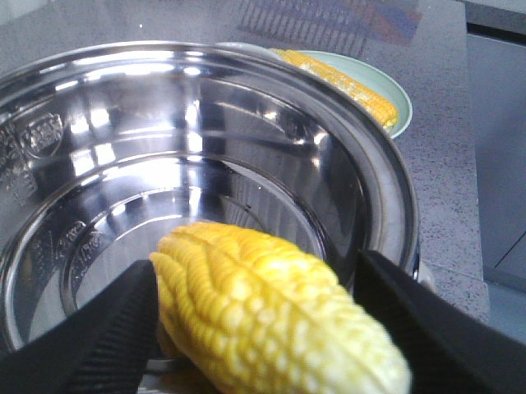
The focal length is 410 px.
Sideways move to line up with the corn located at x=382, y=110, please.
13.4 centimeters to the right
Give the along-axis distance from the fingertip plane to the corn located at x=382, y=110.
30.3 centimeters
